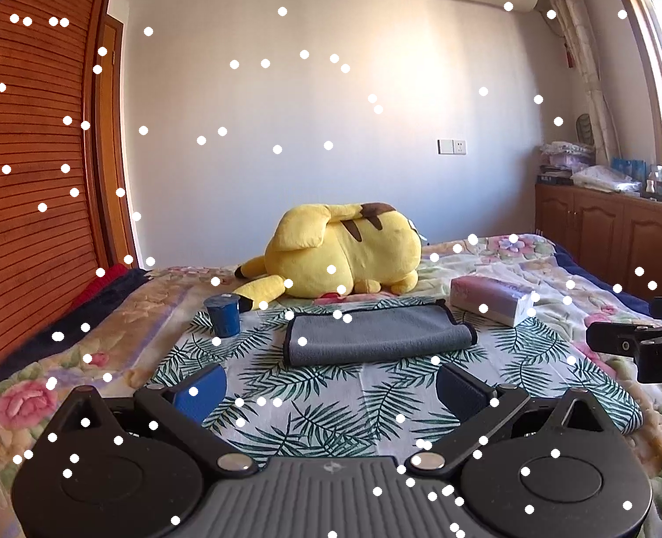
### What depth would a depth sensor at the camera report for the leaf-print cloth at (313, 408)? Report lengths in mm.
The range from the camera to the leaf-print cloth at (313, 408) is 370 millimetres.

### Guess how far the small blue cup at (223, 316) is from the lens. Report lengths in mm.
Measured from the camera, the small blue cup at (223, 316) is 557 millimetres away.

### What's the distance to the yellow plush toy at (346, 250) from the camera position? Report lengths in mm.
Seen from the camera, the yellow plush toy at (346, 250) lies at a depth of 784 millimetres.

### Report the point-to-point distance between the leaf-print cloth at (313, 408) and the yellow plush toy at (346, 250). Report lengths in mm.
A straight line from the leaf-print cloth at (313, 408) to the yellow plush toy at (346, 250) would be 469 millimetres long.

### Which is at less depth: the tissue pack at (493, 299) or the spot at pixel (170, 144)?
Out of the tissue pack at (493, 299) and the spot at pixel (170, 144), closest to the camera is the tissue pack at (493, 299).

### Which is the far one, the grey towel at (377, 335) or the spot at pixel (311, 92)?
Between the spot at pixel (311, 92) and the grey towel at (377, 335), the one that lies farther from the camera is the spot at pixel (311, 92).

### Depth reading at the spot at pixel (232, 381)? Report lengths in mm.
In camera coordinates, the spot at pixel (232, 381) has a depth of 434 millimetres.

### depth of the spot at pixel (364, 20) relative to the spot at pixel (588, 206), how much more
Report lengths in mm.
The offset in depth of the spot at pixel (364, 20) relative to the spot at pixel (588, 206) is 222 millimetres.

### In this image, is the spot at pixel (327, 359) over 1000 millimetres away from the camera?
no

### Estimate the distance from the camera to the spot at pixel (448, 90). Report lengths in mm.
Relative to the camera, the spot at pixel (448, 90) sits at a depth of 1615 millimetres.

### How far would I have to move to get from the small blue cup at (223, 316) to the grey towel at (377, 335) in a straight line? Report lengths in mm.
Measured in 3D, the distance from the small blue cup at (223, 316) to the grey towel at (377, 335) is 270 millimetres.

